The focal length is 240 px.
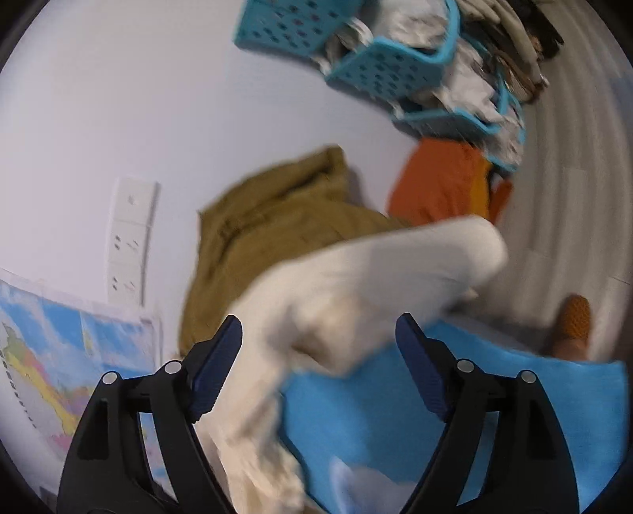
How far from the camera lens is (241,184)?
0.40 m

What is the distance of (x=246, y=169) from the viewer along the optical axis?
41.6 centimetres

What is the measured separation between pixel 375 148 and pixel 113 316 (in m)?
0.70

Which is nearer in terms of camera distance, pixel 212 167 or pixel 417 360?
pixel 417 360

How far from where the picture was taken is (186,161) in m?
0.36

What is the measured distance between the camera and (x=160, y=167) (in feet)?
1.10

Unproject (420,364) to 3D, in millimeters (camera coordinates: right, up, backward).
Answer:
(39, -42, -81)

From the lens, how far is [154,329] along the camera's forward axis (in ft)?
1.34

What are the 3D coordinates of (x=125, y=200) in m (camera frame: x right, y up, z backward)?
(-0.336, 0.095, -0.318)

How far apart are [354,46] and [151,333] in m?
0.69

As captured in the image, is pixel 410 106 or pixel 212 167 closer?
pixel 212 167

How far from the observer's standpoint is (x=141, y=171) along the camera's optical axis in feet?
1.05

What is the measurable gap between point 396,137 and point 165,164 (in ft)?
1.75

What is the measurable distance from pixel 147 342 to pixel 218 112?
48.2cm

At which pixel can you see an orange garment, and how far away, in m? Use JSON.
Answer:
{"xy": [439, 186], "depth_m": 0.525}

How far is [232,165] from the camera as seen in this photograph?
40.0 cm

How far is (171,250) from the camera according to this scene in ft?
1.28

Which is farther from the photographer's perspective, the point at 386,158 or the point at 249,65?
the point at 386,158
